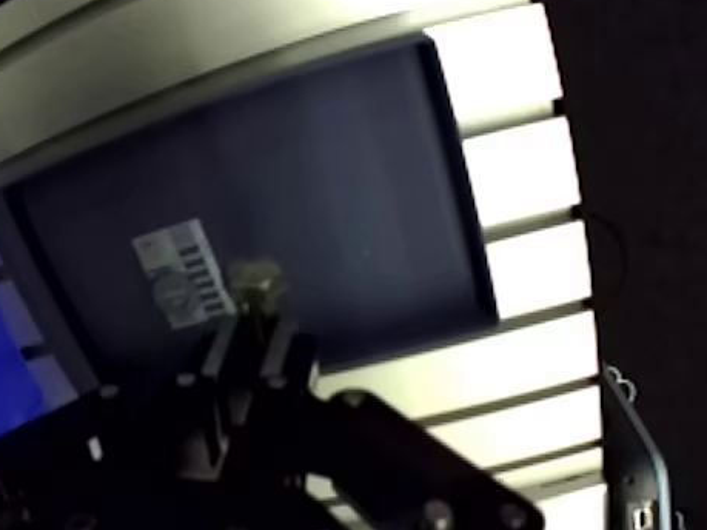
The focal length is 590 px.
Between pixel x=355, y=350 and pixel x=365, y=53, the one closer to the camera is pixel x=365, y=53.
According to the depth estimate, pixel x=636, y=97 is 1.14 m from the camera.
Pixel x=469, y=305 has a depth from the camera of 0.27 m.
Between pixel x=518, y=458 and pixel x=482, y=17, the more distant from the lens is pixel x=518, y=458.
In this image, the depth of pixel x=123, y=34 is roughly 0.22 m.
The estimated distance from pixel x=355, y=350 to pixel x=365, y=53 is 0.14 m.
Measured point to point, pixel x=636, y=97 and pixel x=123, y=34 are 1.19 m apart.
